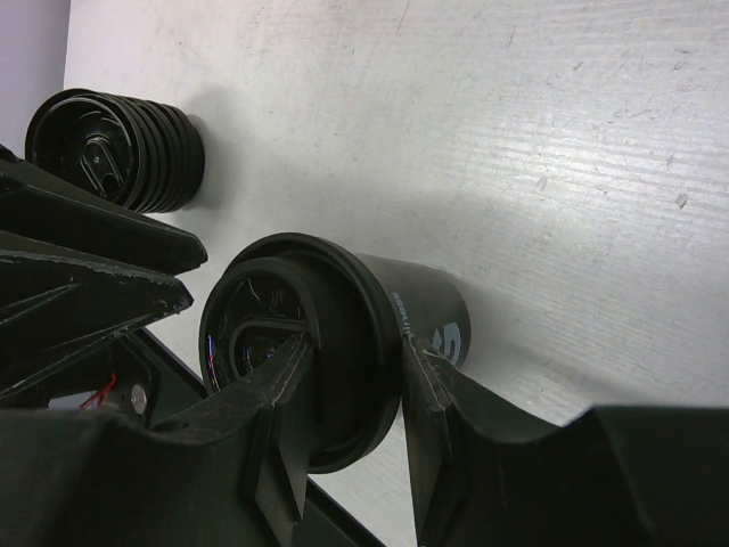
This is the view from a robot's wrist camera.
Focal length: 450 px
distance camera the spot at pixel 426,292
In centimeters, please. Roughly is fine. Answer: 18 centimeters
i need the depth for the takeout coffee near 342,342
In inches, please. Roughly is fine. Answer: 5 inches
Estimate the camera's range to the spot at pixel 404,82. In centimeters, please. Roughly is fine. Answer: 25 centimeters
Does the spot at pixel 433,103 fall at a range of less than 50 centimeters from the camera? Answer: Yep
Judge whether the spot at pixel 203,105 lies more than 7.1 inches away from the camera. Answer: Yep
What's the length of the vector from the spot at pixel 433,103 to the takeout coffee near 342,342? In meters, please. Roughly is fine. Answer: 0.15 meters
